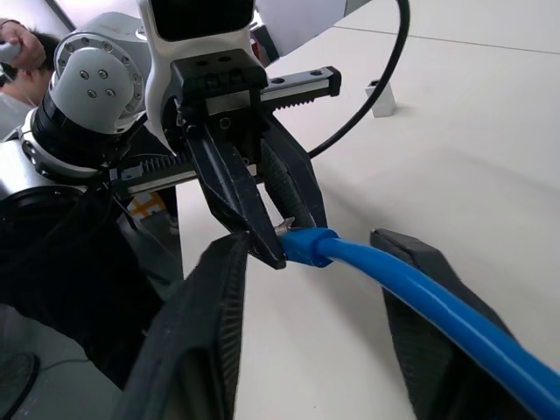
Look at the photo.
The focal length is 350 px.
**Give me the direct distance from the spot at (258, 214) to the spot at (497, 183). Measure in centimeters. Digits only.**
20.1

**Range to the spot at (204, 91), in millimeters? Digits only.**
130

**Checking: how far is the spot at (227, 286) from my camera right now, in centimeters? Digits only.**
6.7

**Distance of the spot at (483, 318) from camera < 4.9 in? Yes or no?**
yes

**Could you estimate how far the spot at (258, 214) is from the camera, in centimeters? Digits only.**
10.3

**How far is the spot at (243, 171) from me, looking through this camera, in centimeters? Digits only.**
11.8

